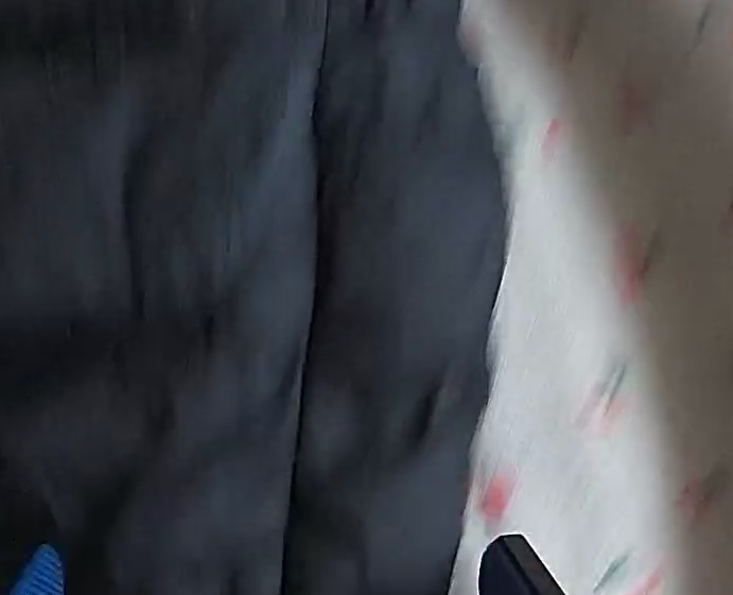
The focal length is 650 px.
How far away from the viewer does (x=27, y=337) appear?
0.134 m

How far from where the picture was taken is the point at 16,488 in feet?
0.414

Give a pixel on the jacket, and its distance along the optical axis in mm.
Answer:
(59, 264), 137 mm

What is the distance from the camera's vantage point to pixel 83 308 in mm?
136

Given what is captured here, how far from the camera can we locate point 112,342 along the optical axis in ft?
0.447

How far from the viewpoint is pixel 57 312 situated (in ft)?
0.443

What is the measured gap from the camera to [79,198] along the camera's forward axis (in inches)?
5.59
